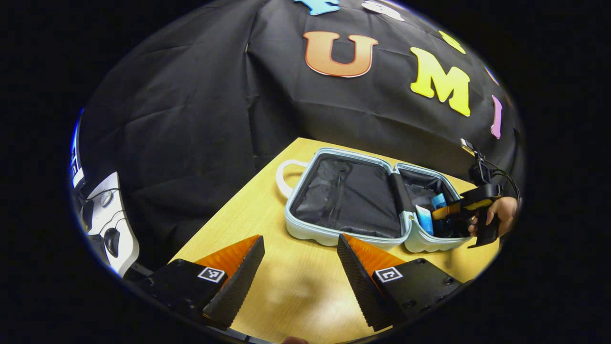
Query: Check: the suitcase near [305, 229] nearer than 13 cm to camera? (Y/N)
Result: N
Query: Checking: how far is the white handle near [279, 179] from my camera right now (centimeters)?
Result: 31
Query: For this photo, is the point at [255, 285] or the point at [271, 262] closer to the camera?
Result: point at [255, 285]
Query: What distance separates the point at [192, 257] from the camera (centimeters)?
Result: 16
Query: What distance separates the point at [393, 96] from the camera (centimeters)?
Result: 44
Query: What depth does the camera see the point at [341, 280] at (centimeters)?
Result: 17
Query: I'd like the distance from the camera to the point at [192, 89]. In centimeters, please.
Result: 39
